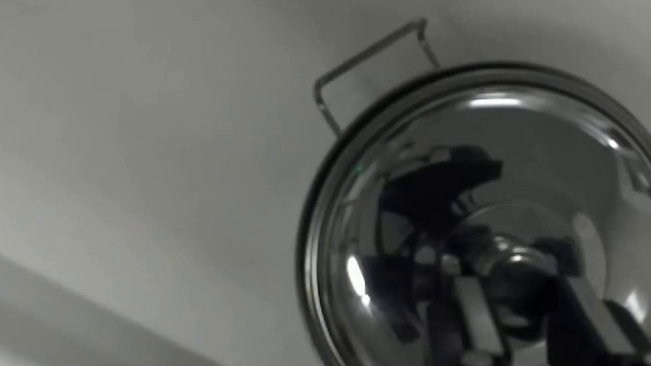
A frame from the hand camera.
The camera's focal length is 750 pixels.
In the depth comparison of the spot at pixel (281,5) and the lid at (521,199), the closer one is the lid at (521,199).
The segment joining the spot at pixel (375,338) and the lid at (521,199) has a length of 5.0cm.
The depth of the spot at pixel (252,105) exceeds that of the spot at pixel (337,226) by 3.4cm.
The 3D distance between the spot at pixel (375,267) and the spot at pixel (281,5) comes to 8.4cm.
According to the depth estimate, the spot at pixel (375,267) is 18.4cm from the camera.
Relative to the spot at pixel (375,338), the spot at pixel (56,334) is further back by 3.3cm.
